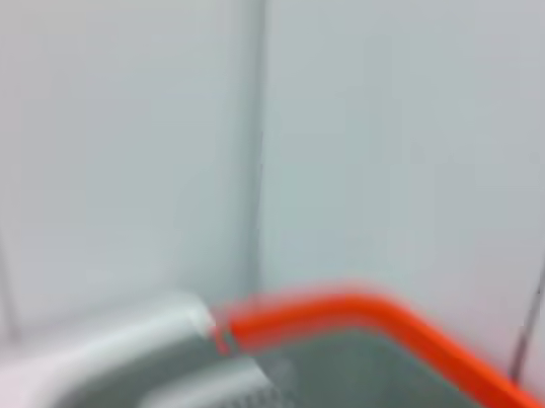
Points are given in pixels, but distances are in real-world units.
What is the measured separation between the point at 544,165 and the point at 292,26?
296 millimetres

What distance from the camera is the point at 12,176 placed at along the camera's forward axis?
59.6 cm

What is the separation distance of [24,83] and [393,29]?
0.326 metres

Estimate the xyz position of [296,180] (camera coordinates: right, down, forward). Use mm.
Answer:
(25, -25, 644)

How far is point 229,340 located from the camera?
16.18 inches

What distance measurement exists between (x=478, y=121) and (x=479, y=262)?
101 mm

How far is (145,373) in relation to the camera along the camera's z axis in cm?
37.9

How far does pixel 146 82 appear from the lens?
0.618 m

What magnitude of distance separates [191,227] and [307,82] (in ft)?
0.787

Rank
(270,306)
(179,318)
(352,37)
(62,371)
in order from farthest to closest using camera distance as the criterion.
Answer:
(179,318), (62,371), (352,37), (270,306)

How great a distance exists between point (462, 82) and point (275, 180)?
29.4 cm

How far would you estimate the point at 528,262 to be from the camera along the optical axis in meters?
0.404

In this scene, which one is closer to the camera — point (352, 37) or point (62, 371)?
point (352, 37)

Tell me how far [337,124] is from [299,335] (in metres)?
0.213

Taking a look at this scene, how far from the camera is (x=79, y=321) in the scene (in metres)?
0.693

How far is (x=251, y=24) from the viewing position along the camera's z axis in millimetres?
642

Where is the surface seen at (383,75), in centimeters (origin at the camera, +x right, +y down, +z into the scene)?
(8.9, -10.4, 49.5)

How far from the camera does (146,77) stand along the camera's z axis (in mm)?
615

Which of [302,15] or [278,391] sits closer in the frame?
[278,391]

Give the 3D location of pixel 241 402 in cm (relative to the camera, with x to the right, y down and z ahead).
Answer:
(-2.2, 14.2, 43.8)

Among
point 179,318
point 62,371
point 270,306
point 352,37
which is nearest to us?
point 270,306

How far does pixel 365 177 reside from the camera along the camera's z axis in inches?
21.33

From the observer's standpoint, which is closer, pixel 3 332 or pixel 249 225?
pixel 3 332
